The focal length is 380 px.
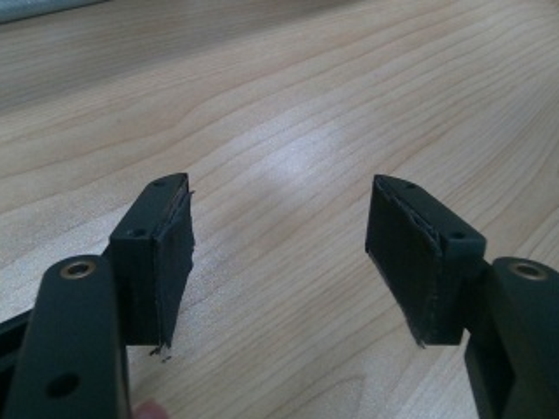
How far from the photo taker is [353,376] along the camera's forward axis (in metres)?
0.136

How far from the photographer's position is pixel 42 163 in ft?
0.435

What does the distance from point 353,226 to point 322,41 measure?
0.113m

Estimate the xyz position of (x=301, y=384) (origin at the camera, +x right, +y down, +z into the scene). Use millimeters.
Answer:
(7, 59, 128)

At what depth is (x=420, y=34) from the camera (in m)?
0.248

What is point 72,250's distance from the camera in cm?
12.3

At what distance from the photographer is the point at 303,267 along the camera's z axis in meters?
0.148

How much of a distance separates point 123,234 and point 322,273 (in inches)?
3.59

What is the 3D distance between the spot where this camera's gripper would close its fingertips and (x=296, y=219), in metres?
0.051

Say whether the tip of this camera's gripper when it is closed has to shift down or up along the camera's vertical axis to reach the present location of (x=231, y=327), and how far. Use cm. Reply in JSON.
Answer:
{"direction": "down", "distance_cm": 4.5}

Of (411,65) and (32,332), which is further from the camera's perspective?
(411,65)

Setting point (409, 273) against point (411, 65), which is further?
point (411, 65)

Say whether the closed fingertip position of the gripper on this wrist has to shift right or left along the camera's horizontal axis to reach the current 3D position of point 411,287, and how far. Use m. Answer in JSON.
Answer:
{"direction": "right", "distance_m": 0.032}

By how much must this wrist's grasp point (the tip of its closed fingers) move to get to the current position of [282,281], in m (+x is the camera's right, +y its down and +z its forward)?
(0.003, 0.032, 0.035)

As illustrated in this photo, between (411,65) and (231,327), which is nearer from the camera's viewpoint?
(231,327)

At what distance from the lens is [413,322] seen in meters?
0.090

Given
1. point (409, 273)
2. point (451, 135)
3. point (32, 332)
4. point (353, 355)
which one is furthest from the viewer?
point (451, 135)

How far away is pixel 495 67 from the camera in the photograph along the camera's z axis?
259 mm

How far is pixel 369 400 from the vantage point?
0.134 m

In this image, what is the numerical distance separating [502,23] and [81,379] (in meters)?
0.347

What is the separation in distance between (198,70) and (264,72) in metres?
0.033

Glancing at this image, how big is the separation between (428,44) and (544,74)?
9.5 centimetres

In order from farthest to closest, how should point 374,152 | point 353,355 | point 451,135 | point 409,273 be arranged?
1. point 451,135
2. point 374,152
3. point 353,355
4. point 409,273

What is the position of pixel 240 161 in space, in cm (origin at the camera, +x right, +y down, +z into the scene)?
(-1.7, -2.0, 16.1)

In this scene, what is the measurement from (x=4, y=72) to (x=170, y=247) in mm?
121

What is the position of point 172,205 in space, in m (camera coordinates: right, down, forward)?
(-0.026, -0.001, 0.089)

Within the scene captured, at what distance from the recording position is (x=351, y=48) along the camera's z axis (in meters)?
0.219
